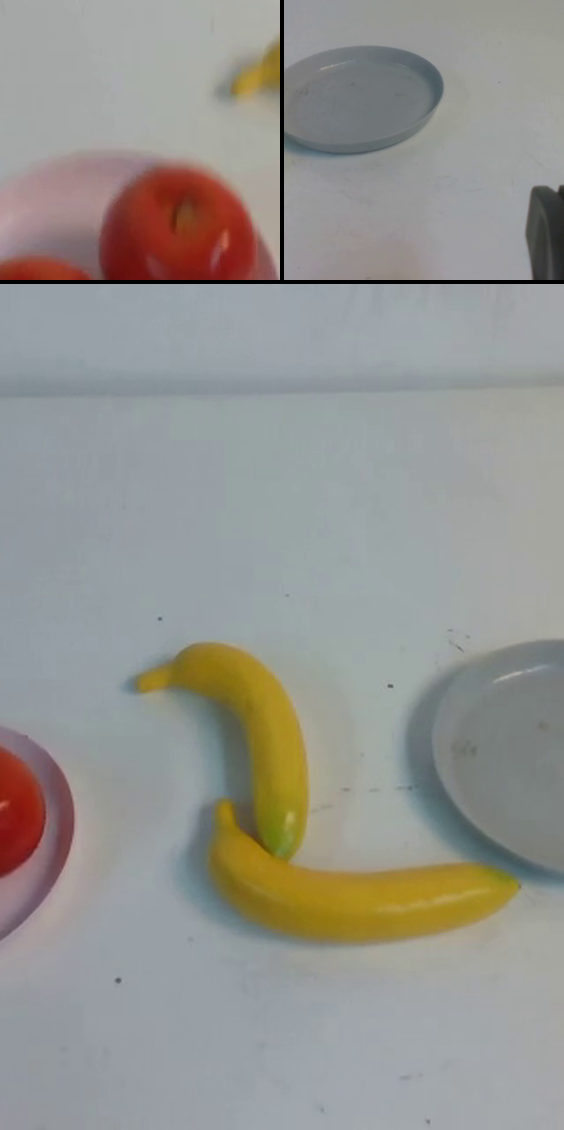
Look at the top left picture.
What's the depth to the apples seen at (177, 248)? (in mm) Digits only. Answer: 376
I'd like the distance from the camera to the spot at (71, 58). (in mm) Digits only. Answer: 560
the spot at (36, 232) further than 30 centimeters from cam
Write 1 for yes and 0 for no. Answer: 1
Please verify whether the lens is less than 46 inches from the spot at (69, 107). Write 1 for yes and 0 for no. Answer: 1
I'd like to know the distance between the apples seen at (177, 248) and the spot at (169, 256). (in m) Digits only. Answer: 0.005
